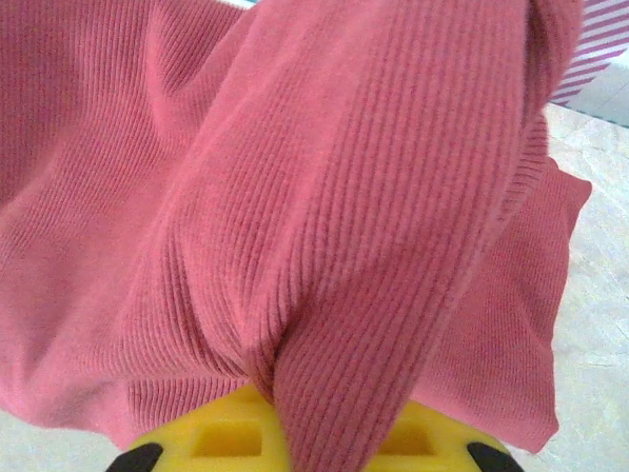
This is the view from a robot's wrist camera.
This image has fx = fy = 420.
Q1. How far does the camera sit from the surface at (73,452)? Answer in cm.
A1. 18.9 cm or so.

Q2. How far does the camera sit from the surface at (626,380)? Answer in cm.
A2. 24.4 cm or so.

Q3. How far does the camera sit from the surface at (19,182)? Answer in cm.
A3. 14.4 cm or so.

